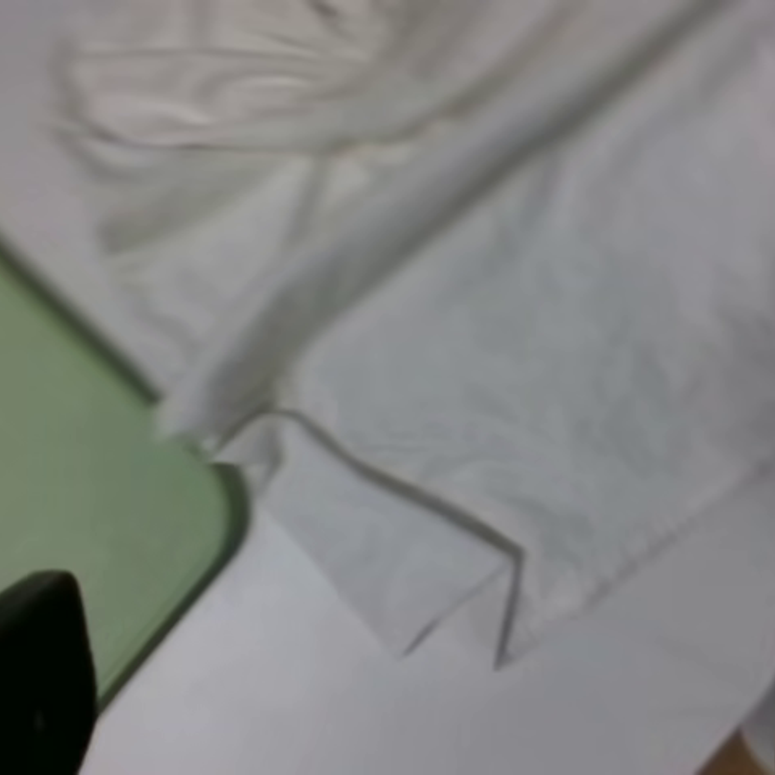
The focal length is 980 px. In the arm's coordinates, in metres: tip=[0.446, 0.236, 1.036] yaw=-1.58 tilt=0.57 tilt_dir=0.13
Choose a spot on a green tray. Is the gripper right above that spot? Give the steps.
Green tray: at (50, 475)
Spot straight below the gripper: (518, 574)
Gap right in the image ~ -0.211 m
Gap up in the image ~ 0.047 m
Image right, in the arm's axes = (cos(yaw), sin(yaw)) = (cos(-1.58), sin(-1.58)) = (-0.009, -1.000)
Image up, in the arm's axes = (-sin(yaw), cos(yaw)) = (1.000, -0.009)
Move = gap right * image right + gap up * image up = -0.211 * (-0.009, -1.000) + 0.047 * (1.000, -0.009) = (0.049, 0.211) m
New position = tip + move = (0.446, 0.236) + (0.049, 0.211) = (0.495, 0.447) m
Length of the move = sqrt(0.049**2 + 0.211**2) = 0.217 m
Lined up (within 0.02 m)? 0.217 >= 0.02, so no
